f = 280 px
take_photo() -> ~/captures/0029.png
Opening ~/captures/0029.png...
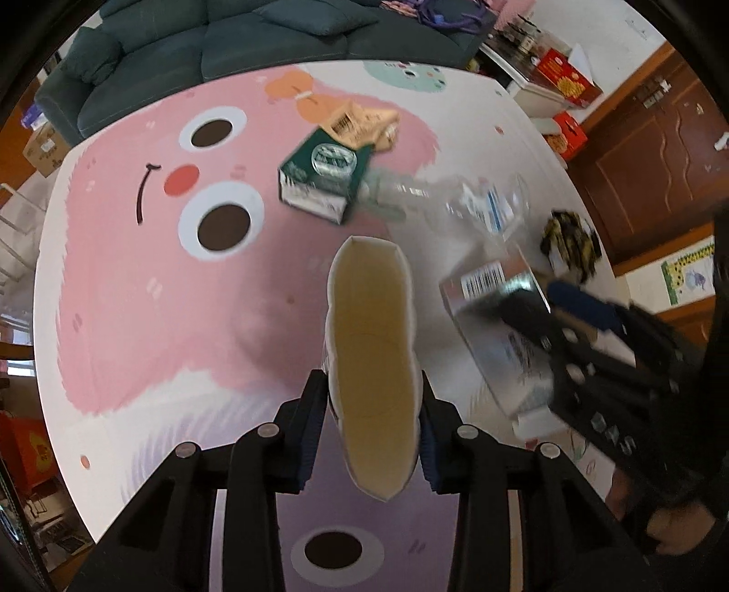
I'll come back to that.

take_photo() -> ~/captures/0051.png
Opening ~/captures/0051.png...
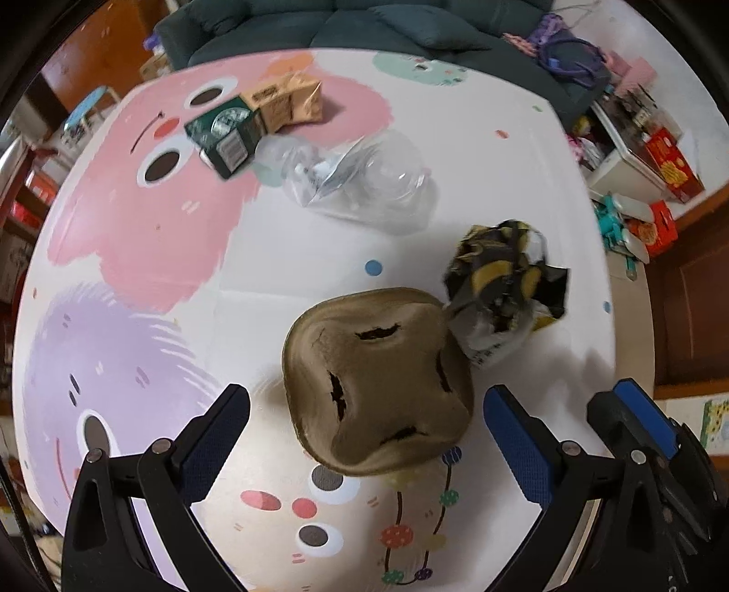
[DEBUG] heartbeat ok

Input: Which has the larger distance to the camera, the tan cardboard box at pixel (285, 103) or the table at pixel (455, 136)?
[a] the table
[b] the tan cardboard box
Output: [a] the table
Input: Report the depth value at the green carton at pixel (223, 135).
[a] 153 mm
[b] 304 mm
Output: [a] 153 mm
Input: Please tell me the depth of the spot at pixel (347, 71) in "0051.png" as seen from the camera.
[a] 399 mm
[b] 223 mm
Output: [b] 223 mm
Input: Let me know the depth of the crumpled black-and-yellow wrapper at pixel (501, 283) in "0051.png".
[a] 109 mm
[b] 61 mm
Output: [a] 109 mm
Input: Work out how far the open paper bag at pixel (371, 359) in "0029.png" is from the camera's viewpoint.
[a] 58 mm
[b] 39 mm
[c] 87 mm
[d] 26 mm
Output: [c] 87 mm
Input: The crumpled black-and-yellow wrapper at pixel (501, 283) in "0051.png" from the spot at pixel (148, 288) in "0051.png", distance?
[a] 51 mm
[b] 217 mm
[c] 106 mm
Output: [b] 217 mm
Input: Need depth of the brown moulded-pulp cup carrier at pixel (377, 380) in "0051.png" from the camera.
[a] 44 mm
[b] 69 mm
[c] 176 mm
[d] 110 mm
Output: [d] 110 mm
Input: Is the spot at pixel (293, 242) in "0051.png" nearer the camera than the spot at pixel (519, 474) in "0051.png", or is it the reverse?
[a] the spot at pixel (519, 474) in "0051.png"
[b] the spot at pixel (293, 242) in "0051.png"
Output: [a] the spot at pixel (519, 474) in "0051.png"
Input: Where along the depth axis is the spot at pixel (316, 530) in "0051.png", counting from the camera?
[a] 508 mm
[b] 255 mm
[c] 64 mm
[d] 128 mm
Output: [d] 128 mm
